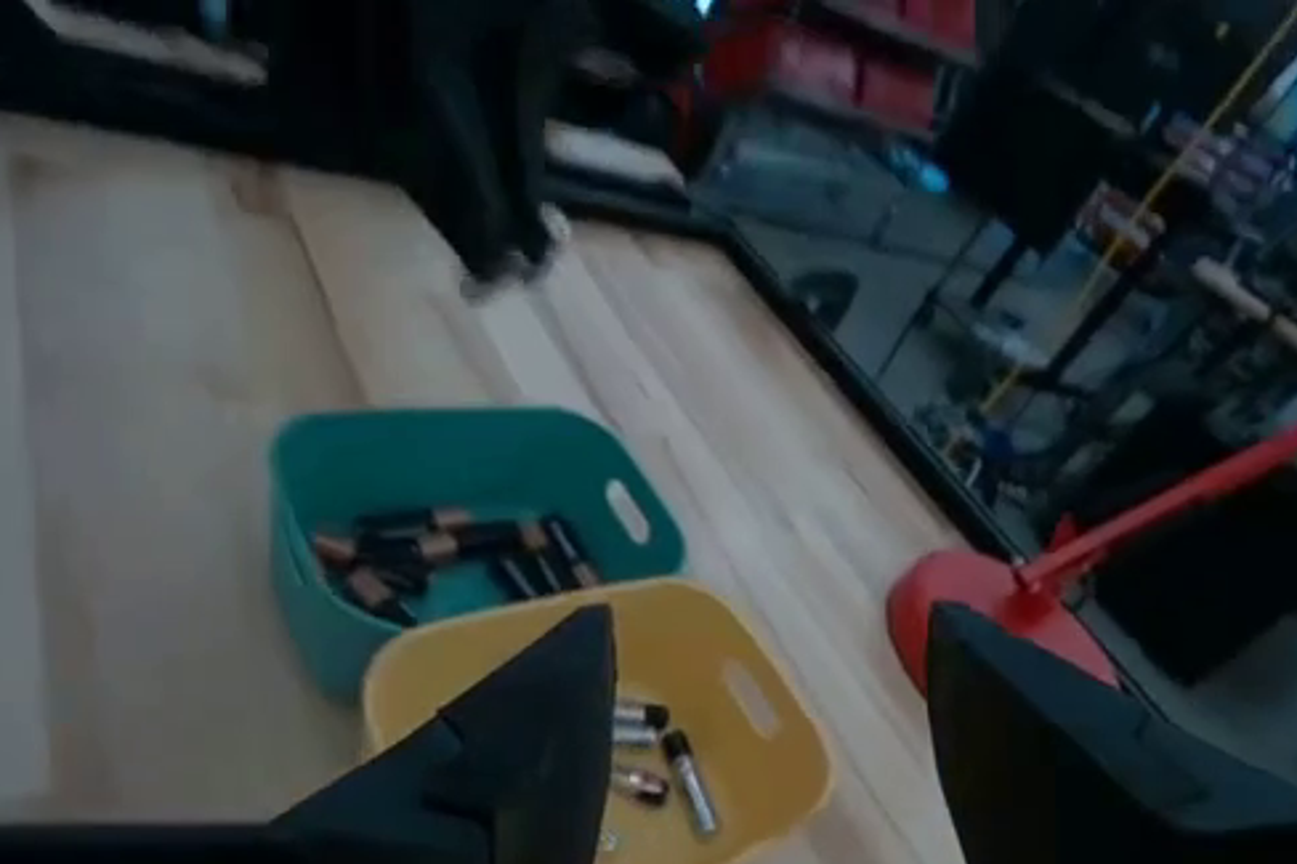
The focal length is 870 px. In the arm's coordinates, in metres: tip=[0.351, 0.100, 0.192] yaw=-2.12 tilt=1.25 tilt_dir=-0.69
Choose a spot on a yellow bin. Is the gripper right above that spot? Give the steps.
Yellow bin: at (700, 665)
Spot straight below the gripper: below the image
Gap right in the image ~ 0.075 m
Gap up in the image ~ 0.148 m
Image right, in the arm's axes = (cos(yaw), sin(yaw)) = (cos(-2.12), sin(-2.12)) = (-0.522, -0.853)
Image up, in the arm's axes = (-sin(yaw), cos(yaw)) = (0.853, -0.522)
Move = gap right * image right + gap up * image up = 0.075 * (-0.522, -0.853) + 0.148 * (0.853, -0.522) = (0.087, -0.141) m
Target = tip + move = (0.351, 0.100) + (0.087, -0.141) = (0.438, -0.041) m
Length of the move = sqrt(0.087**2 + (-0.141)**2) = 0.166 m
Lined up (within 0.02 m)? 0.166 >= 0.02, so no
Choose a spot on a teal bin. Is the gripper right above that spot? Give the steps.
Teal bin: at (508, 463)
Spot straight below the gripper: below the image
Gap right in the image ~ -0.018 m
Gap up in the image ~ 0.235 m
Image right, in the arm's axes = (cos(yaw), sin(yaw)) = (cos(-2.12), sin(-2.12)) = (-0.522, -0.853)
Image up, in the arm's axes = (-sin(yaw), cos(yaw)) = (0.853, -0.522)
Move = gap right * image right + gap up * image up = -0.018 * (-0.522, -0.853) + 0.235 * (0.853, -0.522) = (0.210, -0.107) m
Target = tip + move = (0.351, 0.100) + (0.210, -0.107) = (0.561, -0.007) m
Length of the move = sqrt(0.210**2 + (-0.107)**2) = 0.236 m
Lined up (within 0.02 m)? 0.236 >= 0.02, so no
